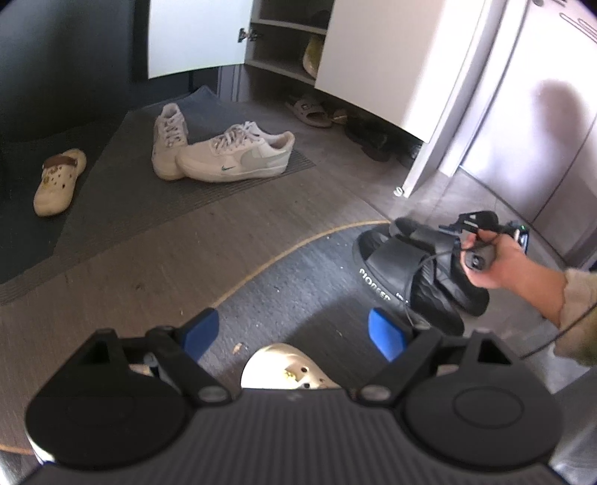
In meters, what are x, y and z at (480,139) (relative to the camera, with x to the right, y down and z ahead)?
(0.715, -0.420, 0.866)

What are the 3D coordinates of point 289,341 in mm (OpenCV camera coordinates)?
(-17, 145, 403)

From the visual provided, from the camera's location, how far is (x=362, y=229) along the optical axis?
1.965 feet

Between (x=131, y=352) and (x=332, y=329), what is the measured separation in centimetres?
38.1

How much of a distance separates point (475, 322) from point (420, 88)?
1.791 ft

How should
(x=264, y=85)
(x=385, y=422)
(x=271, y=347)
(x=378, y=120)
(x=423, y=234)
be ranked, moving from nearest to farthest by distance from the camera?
(x=385, y=422) < (x=271, y=347) < (x=423, y=234) < (x=378, y=120) < (x=264, y=85)

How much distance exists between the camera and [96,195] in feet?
1.728

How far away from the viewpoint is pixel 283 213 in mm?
589

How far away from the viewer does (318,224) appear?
1.923 feet

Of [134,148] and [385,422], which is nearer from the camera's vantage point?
[385,422]

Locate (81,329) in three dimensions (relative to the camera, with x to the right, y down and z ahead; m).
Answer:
(-0.353, 0.136, 0.325)

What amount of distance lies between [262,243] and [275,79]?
0.869 m

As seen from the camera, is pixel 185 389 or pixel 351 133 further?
pixel 351 133

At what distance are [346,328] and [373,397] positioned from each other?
1.288 feet

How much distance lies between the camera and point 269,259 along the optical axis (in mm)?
500

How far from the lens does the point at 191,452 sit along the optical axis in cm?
3.9

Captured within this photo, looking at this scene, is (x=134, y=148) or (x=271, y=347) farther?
(x=134, y=148)

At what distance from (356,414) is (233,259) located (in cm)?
45.3

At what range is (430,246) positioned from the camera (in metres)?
0.461

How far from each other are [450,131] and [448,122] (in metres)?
0.151

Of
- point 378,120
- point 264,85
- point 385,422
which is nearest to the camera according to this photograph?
point 385,422

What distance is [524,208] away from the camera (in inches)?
33.13

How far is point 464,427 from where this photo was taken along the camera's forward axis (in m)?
0.043
